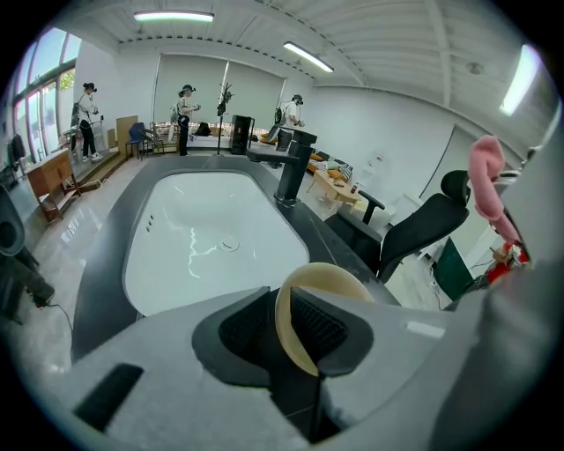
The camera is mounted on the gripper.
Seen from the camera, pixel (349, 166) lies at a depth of 309.2 centimetres.
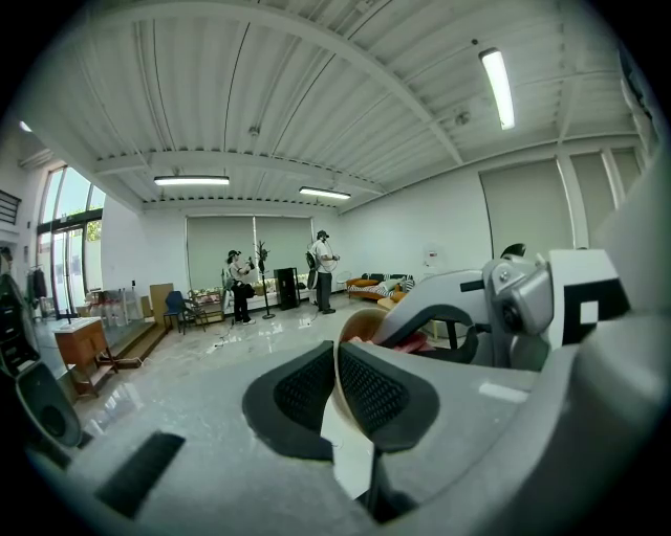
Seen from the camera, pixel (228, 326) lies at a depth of 283.7 centimetres.
